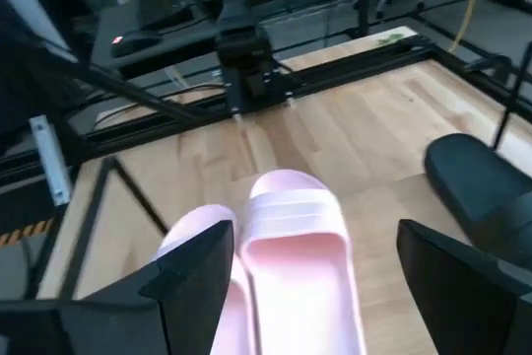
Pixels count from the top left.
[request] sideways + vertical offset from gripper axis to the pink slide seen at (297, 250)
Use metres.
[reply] 0.004 left / 0.107 down
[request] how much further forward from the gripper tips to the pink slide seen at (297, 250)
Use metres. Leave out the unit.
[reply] 0.152
